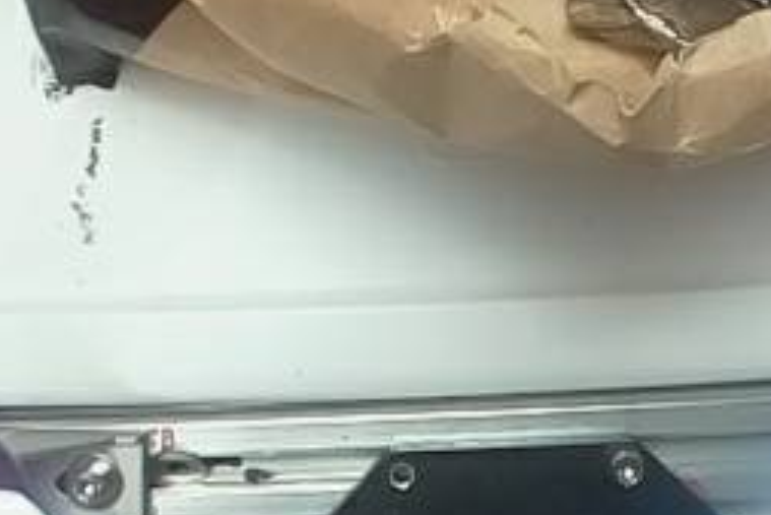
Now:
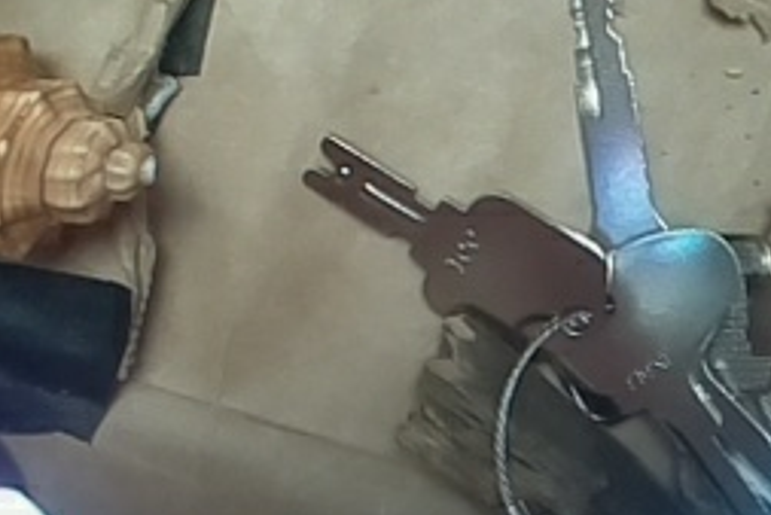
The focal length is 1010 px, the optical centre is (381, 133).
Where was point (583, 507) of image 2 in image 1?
[675, 10]
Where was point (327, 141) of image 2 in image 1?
out of view
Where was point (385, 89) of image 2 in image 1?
out of view
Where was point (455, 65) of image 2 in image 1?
out of view
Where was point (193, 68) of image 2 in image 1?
out of view
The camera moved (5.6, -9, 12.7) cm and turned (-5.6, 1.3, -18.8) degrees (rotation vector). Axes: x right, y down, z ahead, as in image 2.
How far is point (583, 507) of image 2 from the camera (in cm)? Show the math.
Match in image 1: (675, 10)
Lens distortion: small
Without the rotation = (675, 10) rotated by (5.6, -1.3, 18.8) degrees = (694, 10)
Parallax in y = 10 - 507 = -497 px
Pixels from centre = 10 - 133 = -123 px
Depth = (focal length × move down - pixels from centre × move ahead) / parallax = (1010 × (-9) - (-123) × 12.7) / (-497) = (-9090 - (-1562.1)) / (-497) = -7527.9 / (-497) = 15.1 cm
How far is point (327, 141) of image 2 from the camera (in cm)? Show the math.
Match in image 1: out of view, so can't triangulate
Depth by eye ≈ 16.0 cm
